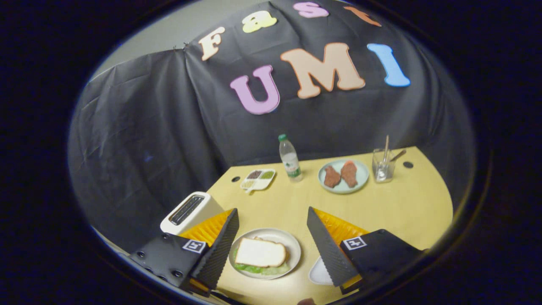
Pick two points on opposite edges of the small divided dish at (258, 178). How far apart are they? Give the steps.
True size ≈ 17.9 cm
Opposite edges: (240, 184), (275, 176)
Size in the image = √((275 - 240)² + (184 - 176)²) = 36 px
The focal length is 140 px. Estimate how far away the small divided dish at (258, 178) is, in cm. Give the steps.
Distance = focal length · true size / size in the image = 140 · 17.9 / 36 = 69.6 cm
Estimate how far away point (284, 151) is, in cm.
52.6
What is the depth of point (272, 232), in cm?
34.5
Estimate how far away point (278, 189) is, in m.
0.573
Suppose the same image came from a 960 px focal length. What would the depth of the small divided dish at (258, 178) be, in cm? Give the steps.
Distance = focal length · true size / size in the image = 960 · 17.9 / 36 = 477.3 cm
